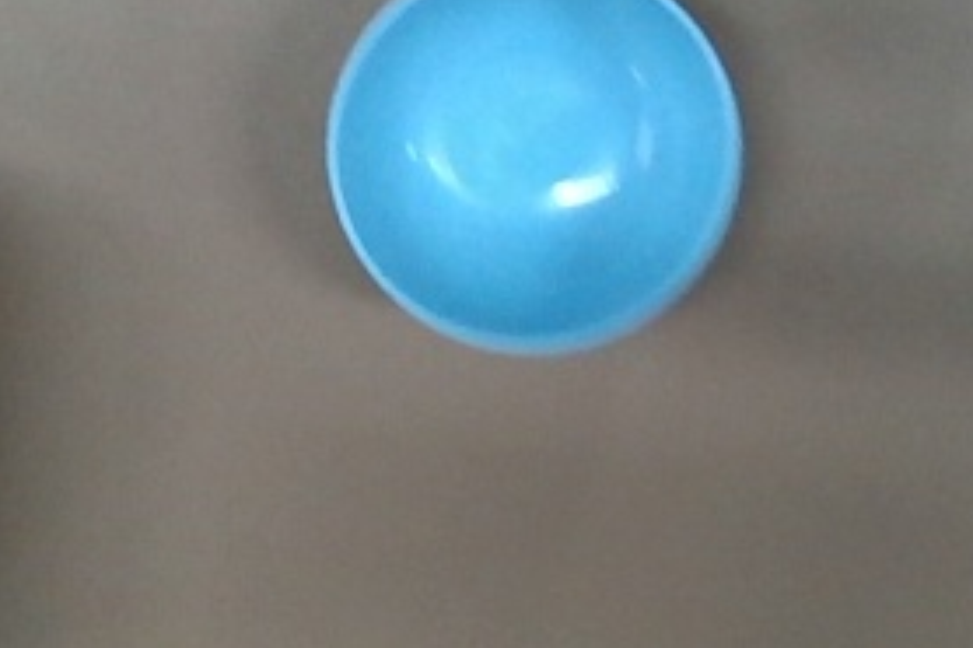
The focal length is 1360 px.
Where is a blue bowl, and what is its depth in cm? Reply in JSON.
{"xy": [533, 120], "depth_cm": 49.2}
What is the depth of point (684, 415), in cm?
52.6
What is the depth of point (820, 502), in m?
0.533
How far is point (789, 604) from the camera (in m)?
0.545
